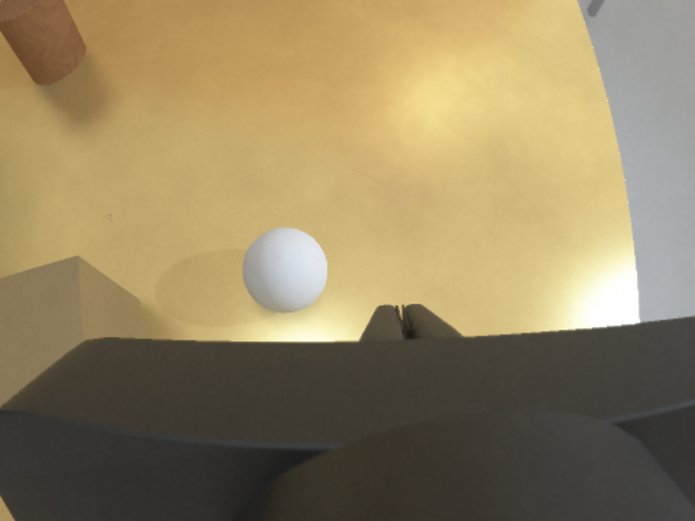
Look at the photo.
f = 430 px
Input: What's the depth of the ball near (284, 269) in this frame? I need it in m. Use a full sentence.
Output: The distance between the lens and the ball near (284, 269) is 0.177 m.
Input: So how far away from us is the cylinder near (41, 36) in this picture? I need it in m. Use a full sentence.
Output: The distance between the lens and the cylinder near (41, 36) is 0.213 m.
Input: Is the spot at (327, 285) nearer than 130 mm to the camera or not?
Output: No
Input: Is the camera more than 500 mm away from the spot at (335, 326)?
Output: No
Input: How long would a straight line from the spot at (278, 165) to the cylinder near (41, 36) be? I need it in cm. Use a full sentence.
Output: The segment joining the spot at (278, 165) and the cylinder near (41, 36) has a length of 20.1 cm.
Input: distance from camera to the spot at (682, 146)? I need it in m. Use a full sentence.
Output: Seen from the camera, the spot at (682, 146) lies at a depth of 1.347 m.
